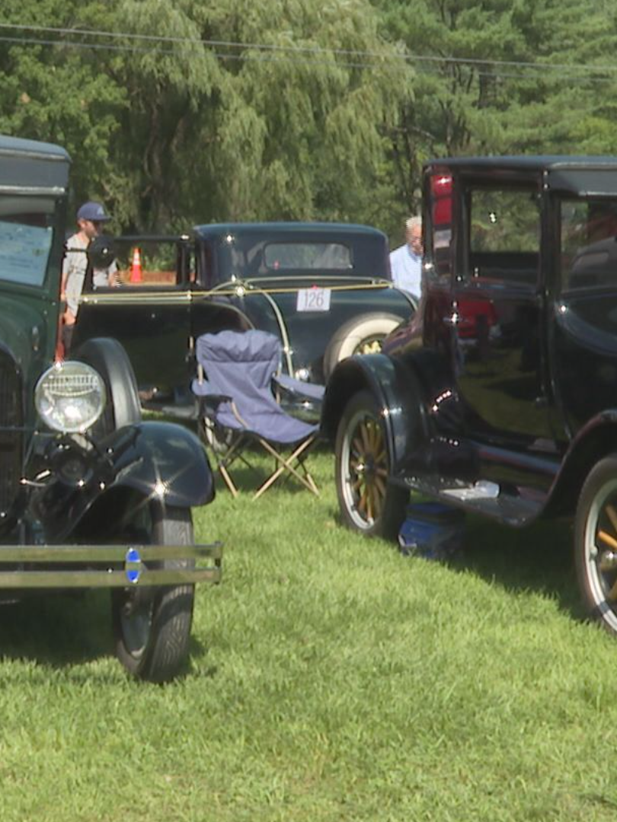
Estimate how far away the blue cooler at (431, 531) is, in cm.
810.9
